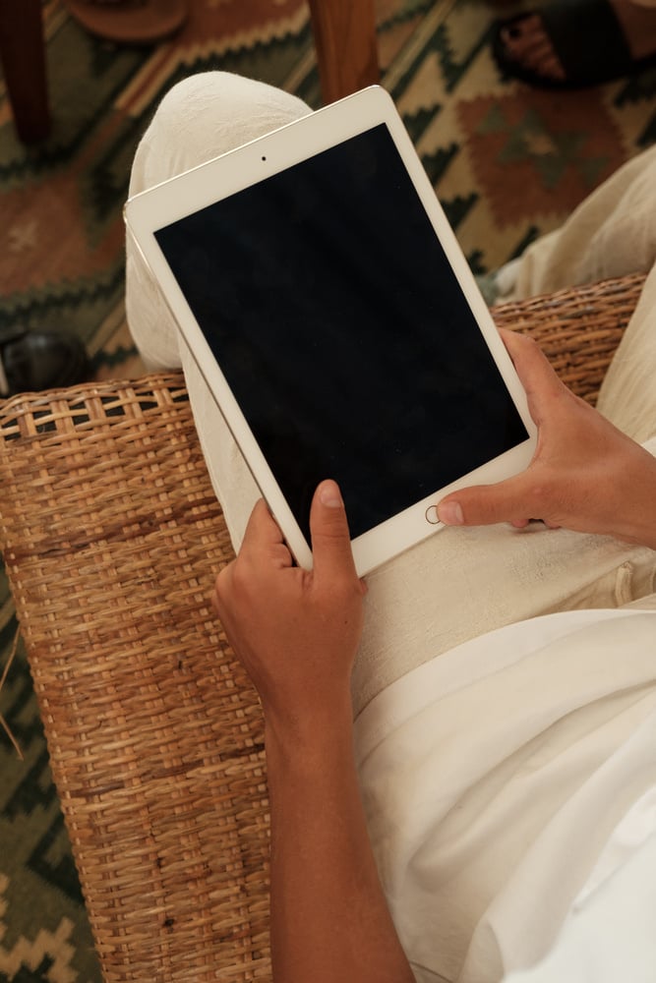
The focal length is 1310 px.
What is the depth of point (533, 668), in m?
0.717
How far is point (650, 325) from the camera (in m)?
0.847
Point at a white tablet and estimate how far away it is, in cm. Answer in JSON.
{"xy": [338, 322], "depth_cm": 74.1}
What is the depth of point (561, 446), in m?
0.748
